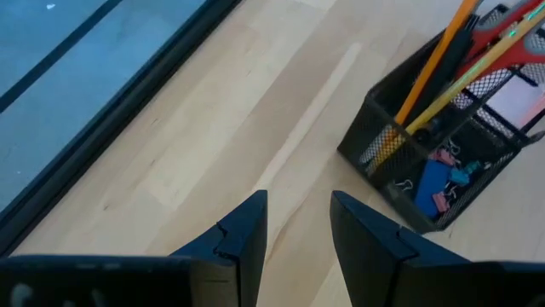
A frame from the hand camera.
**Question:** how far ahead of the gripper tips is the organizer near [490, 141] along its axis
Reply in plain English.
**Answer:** 5.8 in forward.

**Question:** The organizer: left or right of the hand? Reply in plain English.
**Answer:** I'd say right.

